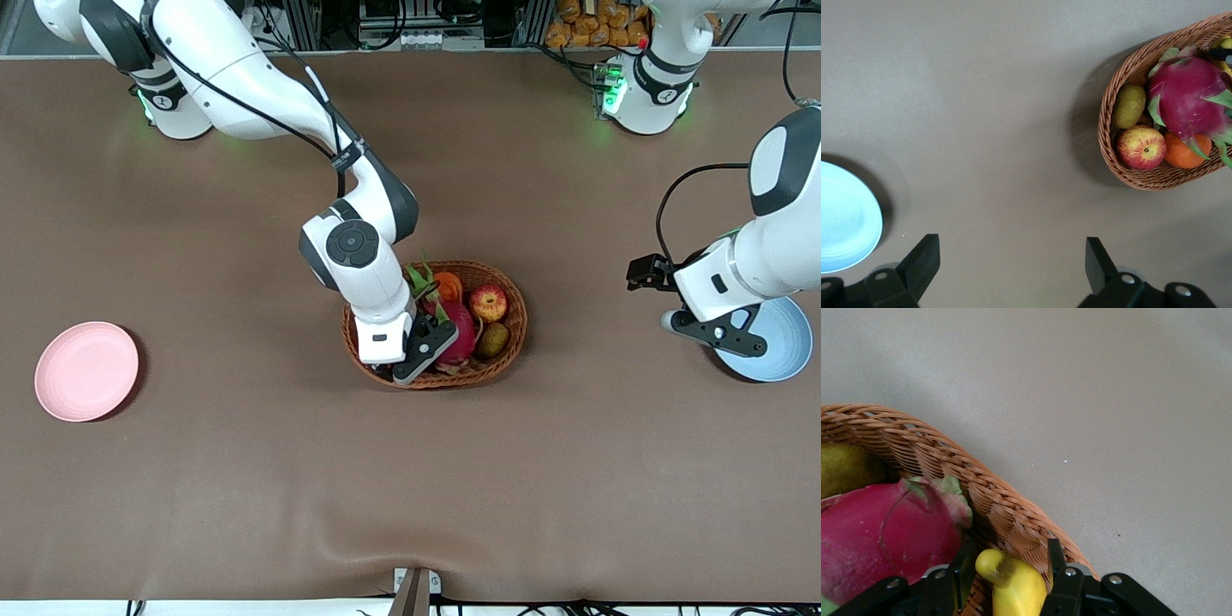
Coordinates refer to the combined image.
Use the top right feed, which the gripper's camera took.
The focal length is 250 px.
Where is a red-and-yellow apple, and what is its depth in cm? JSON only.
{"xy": [1142, 147], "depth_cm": 37.5}
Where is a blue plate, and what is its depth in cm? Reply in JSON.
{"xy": [847, 217], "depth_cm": 40.7}
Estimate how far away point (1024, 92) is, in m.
0.402
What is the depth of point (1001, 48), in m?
0.377
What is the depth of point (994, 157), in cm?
42.5
